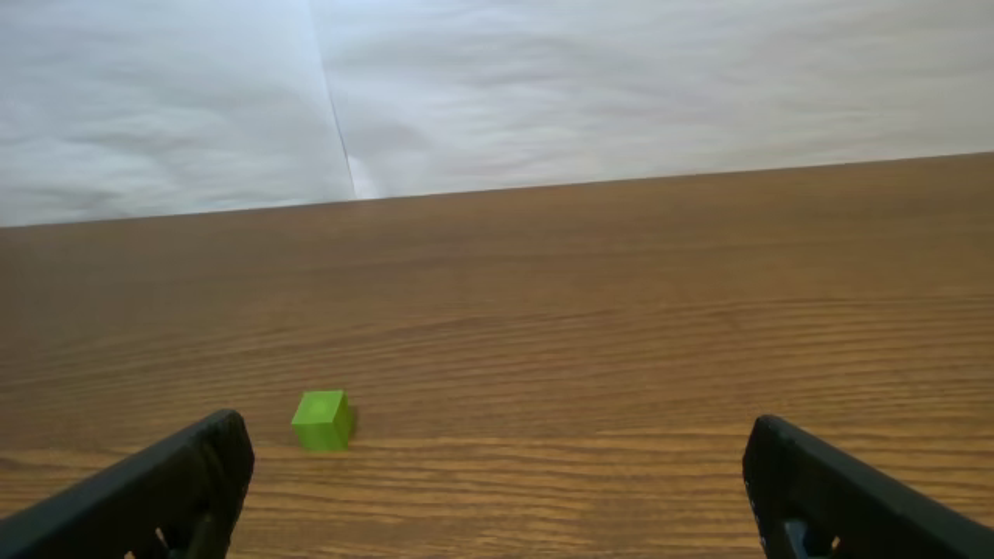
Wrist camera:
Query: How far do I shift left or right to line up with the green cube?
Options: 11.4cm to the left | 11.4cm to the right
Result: 11.4cm to the left
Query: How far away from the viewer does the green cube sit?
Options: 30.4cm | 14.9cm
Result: 30.4cm
